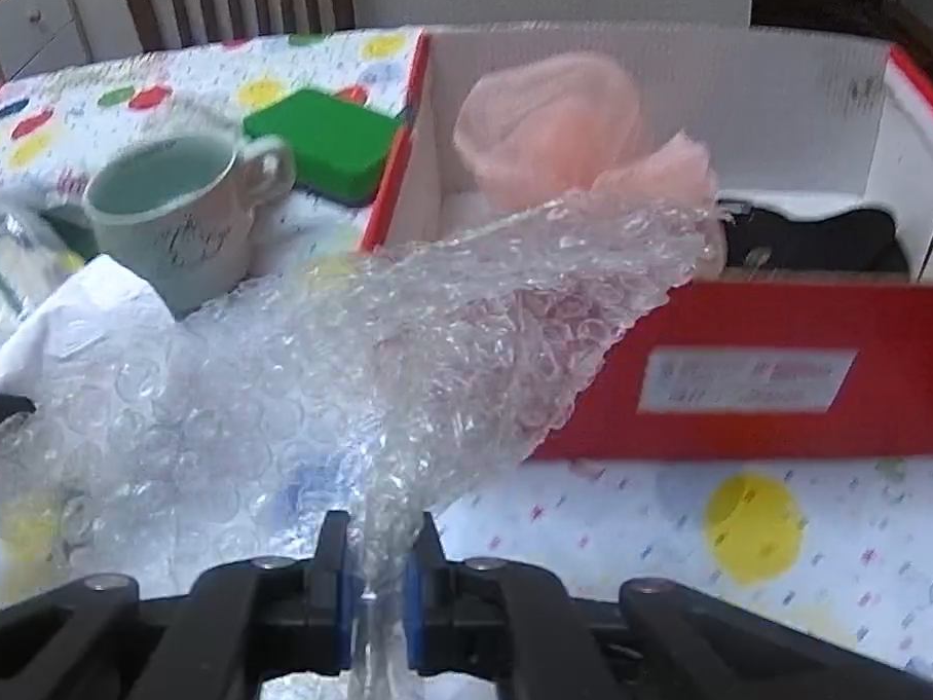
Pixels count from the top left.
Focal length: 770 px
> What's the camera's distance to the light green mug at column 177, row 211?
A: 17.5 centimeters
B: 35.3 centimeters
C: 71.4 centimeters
B
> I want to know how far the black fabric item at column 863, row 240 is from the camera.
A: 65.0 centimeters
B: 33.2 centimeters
B
